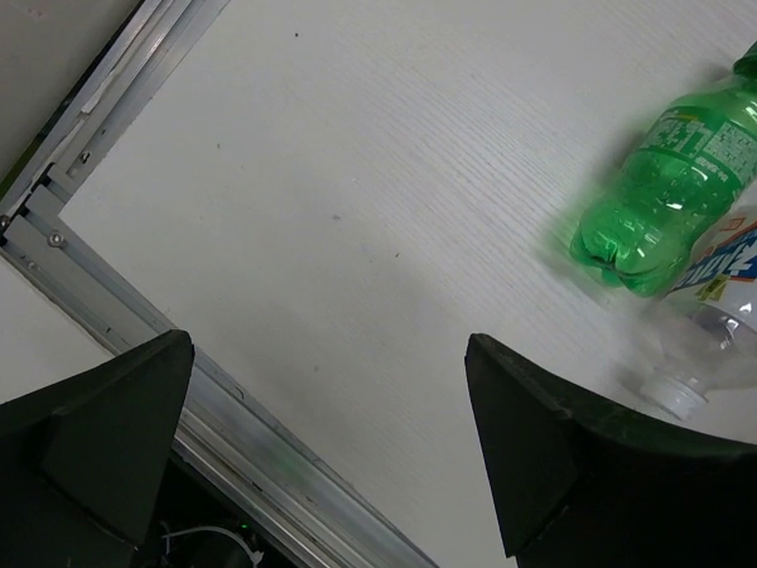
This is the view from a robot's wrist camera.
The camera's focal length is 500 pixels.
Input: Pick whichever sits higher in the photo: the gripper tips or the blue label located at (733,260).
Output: the blue label located at (733,260)
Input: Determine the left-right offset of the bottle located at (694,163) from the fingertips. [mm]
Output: right by 191 millimeters
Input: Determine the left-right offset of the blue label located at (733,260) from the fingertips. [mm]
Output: right by 224 millimeters
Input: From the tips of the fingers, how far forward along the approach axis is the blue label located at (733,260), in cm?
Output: 10.6 centimeters
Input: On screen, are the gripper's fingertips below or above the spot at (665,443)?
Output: above
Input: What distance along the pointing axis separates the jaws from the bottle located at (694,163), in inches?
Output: 5.3 inches
